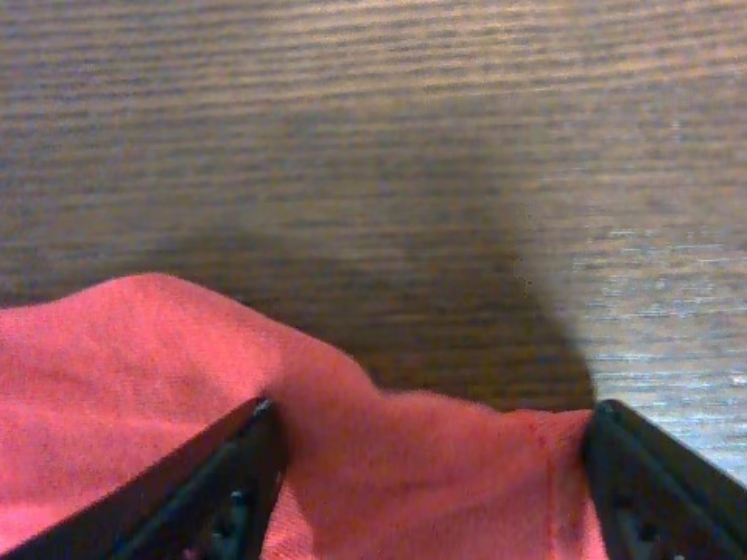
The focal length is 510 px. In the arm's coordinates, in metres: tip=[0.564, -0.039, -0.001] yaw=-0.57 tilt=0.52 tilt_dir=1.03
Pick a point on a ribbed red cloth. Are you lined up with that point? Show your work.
Ribbed red cloth: pixel (91, 375)
Where the gripper would land: (430, 462)
Gap right in the image ≈ -0.067 m
Gap up in the image ≈ 0.015 m
Image right, in the arm's axes = (cos(yaw), sin(yaw)) = (cos(-0.57), sin(-0.57)) = (0.842, -0.540)
Image up, in the arm's axes = (-sin(yaw), cos(yaw)) = (0.540, 0.842)
Move = gap right × image right + gap up × image up = -0.067 × (0.842, -0.540) + 0.015 × (0.540, 0.842) = (-0.048, 0.049) m
Target = tip + move = (0.564, -0.039) + (-0.048, 0.049) = (0.516, 0.010) m
Length of the move = √((-0.048)² + 0.049²) = 0.069 m
Lined up (within 0.02 m)? 0.069 ≥ 0.02, so no
